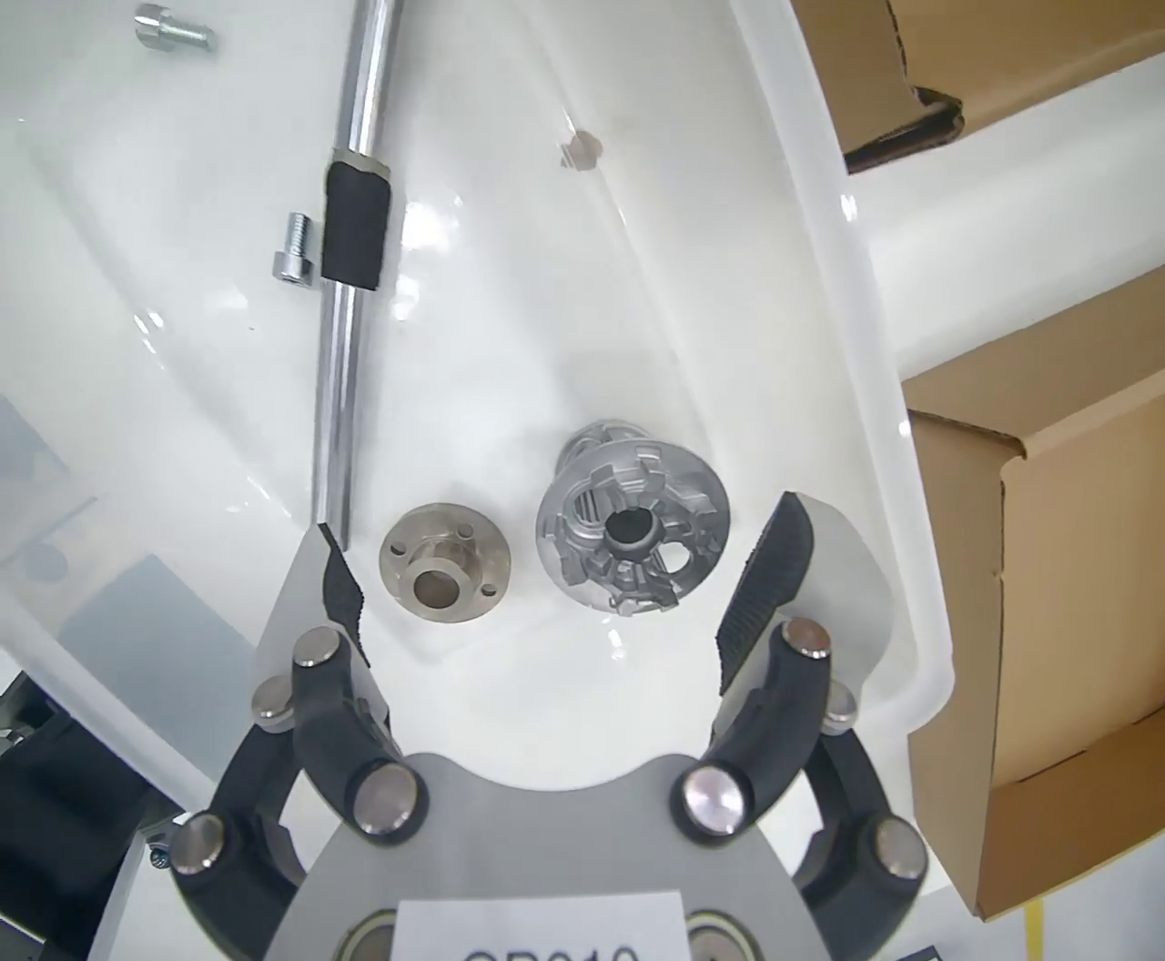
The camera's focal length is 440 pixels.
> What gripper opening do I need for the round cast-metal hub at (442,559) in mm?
55
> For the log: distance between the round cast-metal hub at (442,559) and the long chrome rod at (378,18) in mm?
183
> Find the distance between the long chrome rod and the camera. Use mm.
116
